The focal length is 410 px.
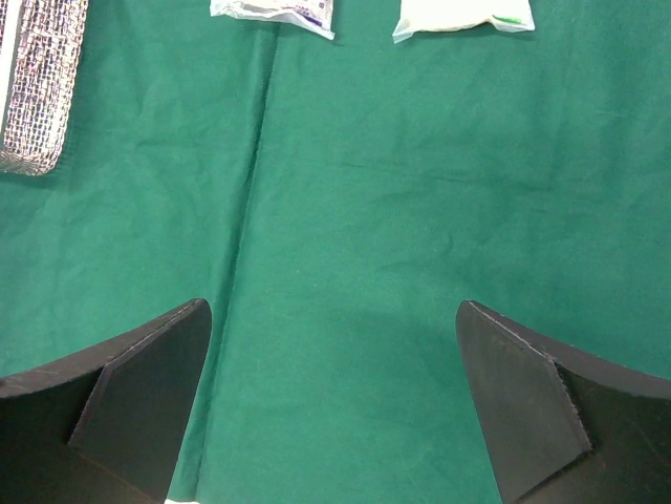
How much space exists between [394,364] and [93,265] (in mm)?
275

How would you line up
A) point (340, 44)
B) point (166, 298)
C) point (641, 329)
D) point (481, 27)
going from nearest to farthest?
point (641, 329)
point (481, 27)
point (340, 44)
point (166, 298)

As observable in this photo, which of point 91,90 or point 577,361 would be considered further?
point 91,90

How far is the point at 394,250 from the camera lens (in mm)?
304

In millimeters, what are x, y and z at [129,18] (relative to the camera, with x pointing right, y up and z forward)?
(-177, 201, 354)

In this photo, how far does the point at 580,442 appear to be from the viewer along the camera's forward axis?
0.07 meters

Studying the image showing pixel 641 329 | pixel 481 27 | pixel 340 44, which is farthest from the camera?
pixel 340 44

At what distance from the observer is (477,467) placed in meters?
0.29

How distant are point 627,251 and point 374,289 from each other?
0.17 meters

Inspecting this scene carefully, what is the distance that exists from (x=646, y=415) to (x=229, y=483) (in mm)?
350

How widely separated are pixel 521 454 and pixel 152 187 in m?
0.34

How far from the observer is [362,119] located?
1.015 feet

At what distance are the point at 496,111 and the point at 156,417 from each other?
280 millimetres

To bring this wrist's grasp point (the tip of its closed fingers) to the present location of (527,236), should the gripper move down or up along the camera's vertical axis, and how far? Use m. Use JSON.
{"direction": "up", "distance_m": 0.028}

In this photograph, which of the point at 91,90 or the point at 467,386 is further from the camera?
the point at 91,90

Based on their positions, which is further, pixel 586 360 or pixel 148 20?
pixel 148 20

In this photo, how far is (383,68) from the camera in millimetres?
305

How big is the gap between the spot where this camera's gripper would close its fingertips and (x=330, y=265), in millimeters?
166

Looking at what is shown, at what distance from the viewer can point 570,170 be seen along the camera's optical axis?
0.28 m

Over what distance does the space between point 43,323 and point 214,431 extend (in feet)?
0.63

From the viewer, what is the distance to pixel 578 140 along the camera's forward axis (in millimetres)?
276

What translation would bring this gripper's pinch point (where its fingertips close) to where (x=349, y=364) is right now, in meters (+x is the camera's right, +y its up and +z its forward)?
(0.015, -0.068, 0.163)

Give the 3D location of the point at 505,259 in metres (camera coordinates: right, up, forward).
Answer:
(0.120, -0.006, 0.287)

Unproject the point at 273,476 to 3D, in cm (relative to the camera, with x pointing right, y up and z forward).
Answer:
(-4.8, -18.0, 32.7)

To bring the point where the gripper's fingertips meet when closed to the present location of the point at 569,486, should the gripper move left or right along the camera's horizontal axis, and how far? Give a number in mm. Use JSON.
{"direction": "right", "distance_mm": 47}

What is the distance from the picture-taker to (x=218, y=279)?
33.5 cm

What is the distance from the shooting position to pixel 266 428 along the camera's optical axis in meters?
0.33
